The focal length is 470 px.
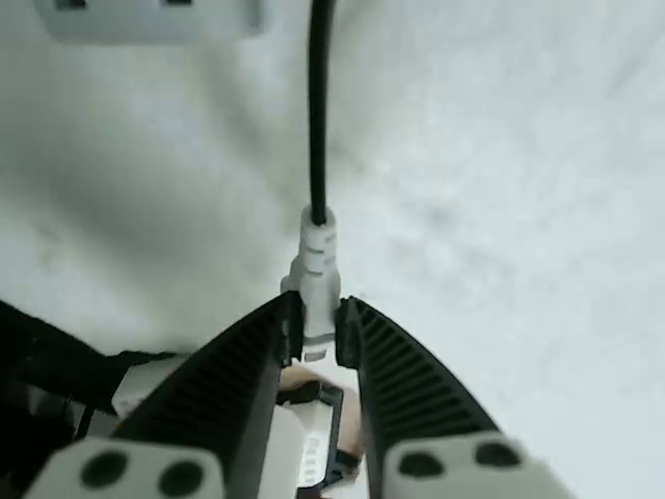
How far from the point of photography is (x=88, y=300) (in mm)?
179

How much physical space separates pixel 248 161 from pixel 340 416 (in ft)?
0.43

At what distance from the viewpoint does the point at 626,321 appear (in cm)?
14.6

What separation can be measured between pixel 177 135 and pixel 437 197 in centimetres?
7.3

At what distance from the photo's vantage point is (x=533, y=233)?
0.13 metres

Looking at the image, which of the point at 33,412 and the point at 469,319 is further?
the point at 33,412

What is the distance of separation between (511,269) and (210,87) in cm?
9.8

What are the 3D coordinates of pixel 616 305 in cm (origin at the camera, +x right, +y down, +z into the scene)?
(8.2, 1.7, 14.2)

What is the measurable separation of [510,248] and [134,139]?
0.11 metres

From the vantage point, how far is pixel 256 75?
0.11 m

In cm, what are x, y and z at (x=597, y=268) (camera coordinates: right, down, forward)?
(7.3, 0.5, 13.5)

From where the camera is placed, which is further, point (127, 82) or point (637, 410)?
point (637, 410)

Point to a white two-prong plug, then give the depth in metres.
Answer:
(317,260), 0.120 metres

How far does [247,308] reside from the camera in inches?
6.64

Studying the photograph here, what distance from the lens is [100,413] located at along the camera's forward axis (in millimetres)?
230

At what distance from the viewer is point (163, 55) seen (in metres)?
0.11

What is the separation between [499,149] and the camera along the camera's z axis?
0.12 metres

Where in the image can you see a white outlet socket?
[144, 16]

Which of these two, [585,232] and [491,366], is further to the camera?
[491,366]
